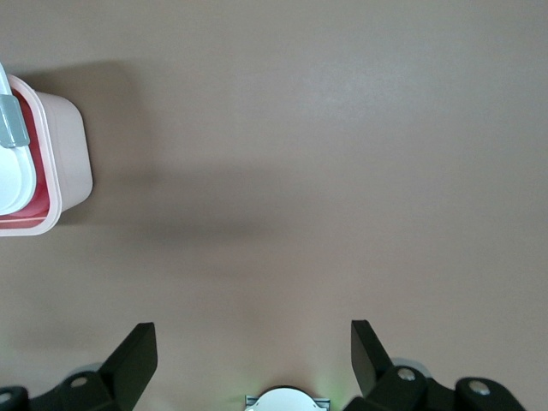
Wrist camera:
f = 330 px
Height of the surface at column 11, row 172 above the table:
16.3 cm.
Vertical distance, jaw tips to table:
45.9 cm.
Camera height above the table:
60.1 cm.
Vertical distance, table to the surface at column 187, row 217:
0.0 cm.
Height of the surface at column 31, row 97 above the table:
14.2 cm.
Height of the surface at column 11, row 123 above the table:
17.6 cm.
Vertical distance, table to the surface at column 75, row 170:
6.8 cm.
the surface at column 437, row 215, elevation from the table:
0.0 cm.
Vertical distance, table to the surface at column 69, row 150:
7.9 cm.
